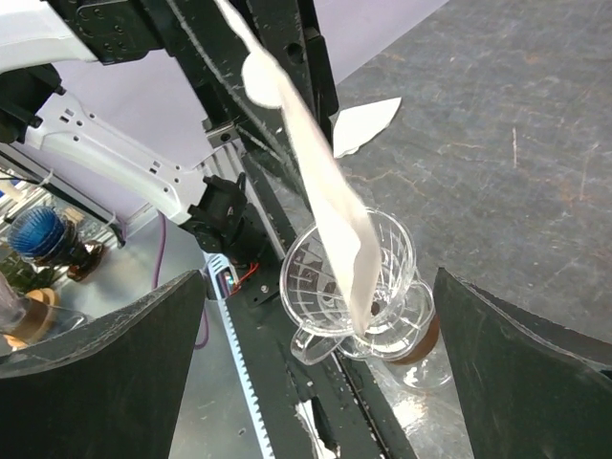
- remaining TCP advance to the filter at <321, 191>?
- 2 centimeters
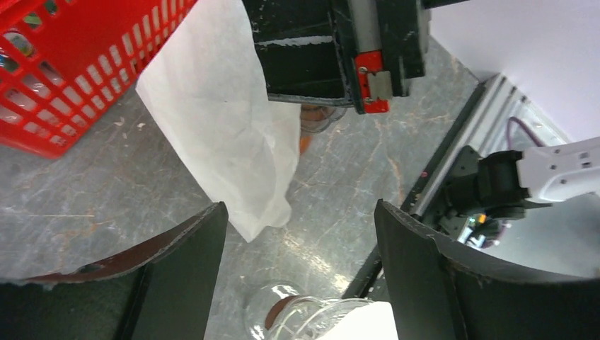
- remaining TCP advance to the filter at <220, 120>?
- 3 centimeters
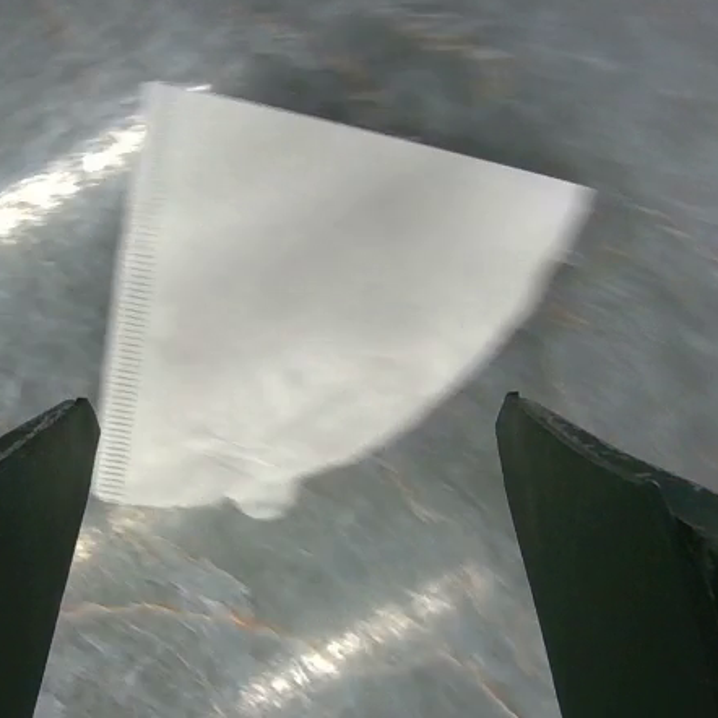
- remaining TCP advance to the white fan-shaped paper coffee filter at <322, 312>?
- 5 centimeters
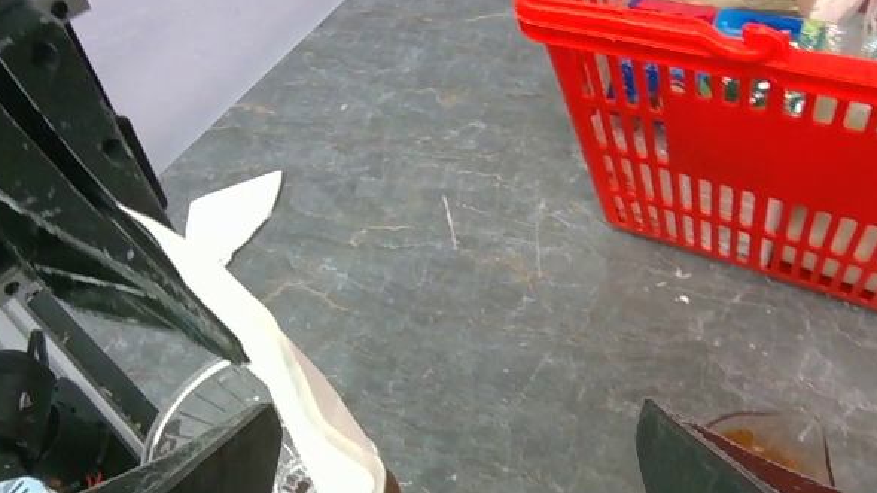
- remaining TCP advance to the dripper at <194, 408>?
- 11 centimeters
